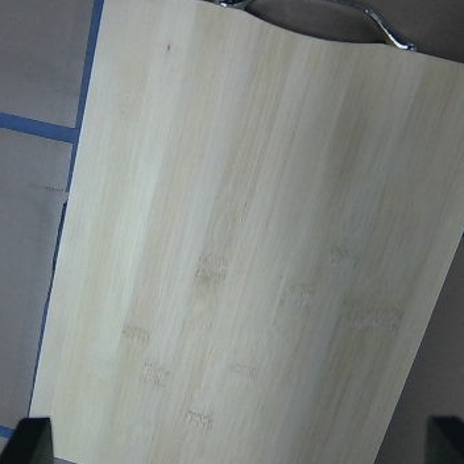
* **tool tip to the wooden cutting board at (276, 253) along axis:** 9 inches
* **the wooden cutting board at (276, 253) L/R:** right
